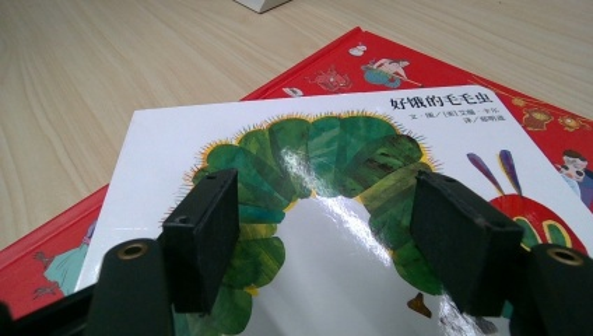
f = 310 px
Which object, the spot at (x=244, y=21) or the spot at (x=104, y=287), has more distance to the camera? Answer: the spot at (x=244, y=21)
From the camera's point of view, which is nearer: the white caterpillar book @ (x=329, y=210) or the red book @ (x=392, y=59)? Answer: the white caterpillar book
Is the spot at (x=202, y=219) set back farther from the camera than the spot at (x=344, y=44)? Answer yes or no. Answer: no
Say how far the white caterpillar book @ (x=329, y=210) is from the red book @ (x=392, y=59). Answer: 12.6 cm
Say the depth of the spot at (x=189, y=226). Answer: 6.2 cm
